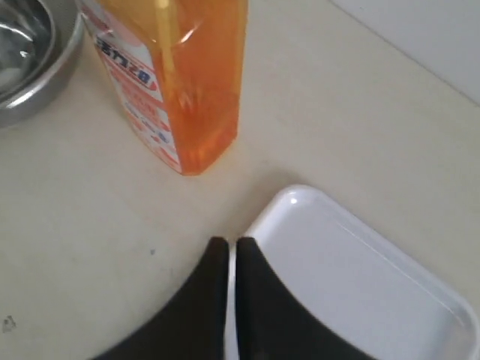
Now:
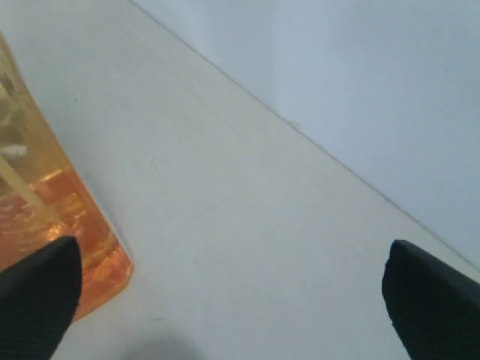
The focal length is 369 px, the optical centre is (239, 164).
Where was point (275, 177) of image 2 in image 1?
[319, 45]
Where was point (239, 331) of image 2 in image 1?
[326, 161]
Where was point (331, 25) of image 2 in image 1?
out of view
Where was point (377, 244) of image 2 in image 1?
[408, 91]
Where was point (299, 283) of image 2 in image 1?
[359, 125]
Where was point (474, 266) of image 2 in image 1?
[472, 100]
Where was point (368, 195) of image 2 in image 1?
[395, 54]
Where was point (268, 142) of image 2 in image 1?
[304, 12]
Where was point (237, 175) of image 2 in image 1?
[287, 46]
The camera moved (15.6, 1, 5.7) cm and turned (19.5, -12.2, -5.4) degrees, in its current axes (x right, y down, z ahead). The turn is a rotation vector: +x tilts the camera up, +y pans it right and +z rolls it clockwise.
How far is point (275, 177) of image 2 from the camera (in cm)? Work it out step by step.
Match in image 1: (319, 45)
Lens distortion: small
Without the rotation = (319, 45) rotated by (-19.5, 12.2, 5.4) degrees = (407, 183)
Disparity in x = 407 − 275 = 132 px
Pixels from centre = 407 − 239 = 168 px
Depth = (focal length × move right − pixels from centre × move ahead) ÷ disparity = (369 × 15.6 − 168 × 5.7) ÷ 132 = (5756.4 − 957.6) ÷ 132 = 4798.8 ÷ 132 = 36.4 cm
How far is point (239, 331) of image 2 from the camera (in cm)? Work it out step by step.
Match in image 1: (326, 161)
Lens distortion: small
Without the rotation = (326, 161) rotated by (-19.5, 12.2, 5.4) degrees = (418, 311)
Disparity in x = 418 − 239 = 179 px
Pixels from centre = 418 − 239 = 179 px
Depth = (focal length × move right − pixels from centre × move ahead) ÷ disparity = (369 × 15.6 − 179 × 5.7) ÷ 179 = (5756.4 − 1020.3) ÷ 179 = 4736.1 ÷ 179 = 26.5 cm
